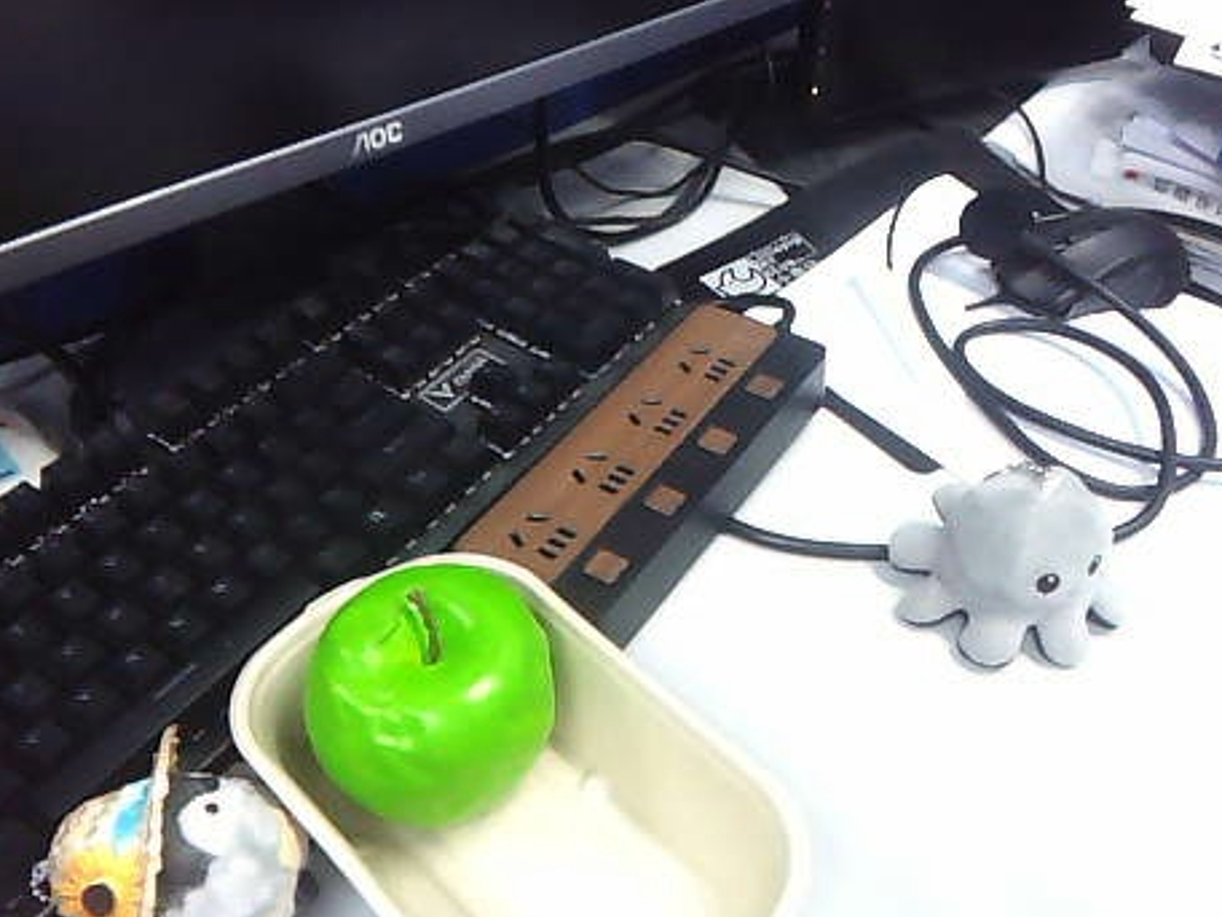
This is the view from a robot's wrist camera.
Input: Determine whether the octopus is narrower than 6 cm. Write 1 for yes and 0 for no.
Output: 0
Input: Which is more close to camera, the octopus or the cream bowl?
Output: cream bowl
